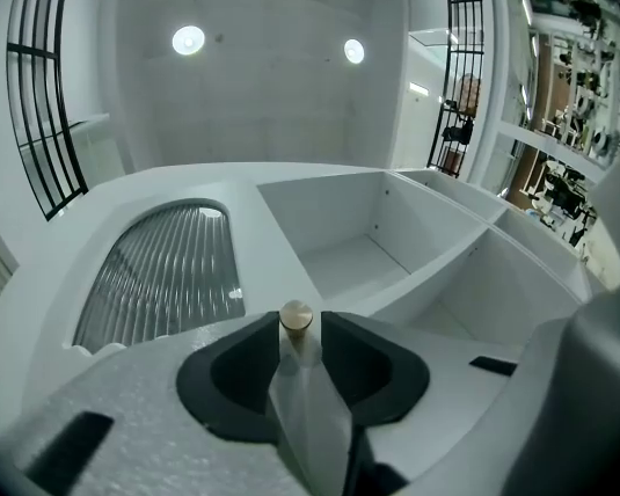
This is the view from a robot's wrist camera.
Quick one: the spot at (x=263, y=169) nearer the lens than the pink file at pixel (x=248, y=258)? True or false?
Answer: pink file not visible
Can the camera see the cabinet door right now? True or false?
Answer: true
